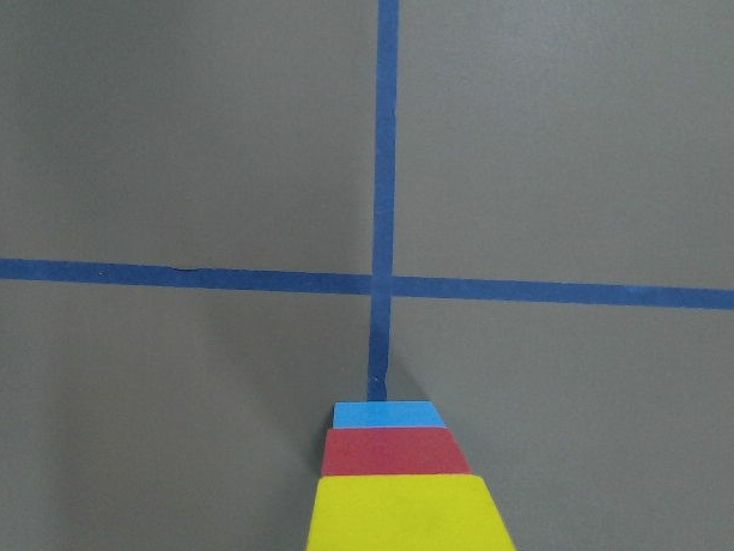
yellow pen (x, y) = not in the image
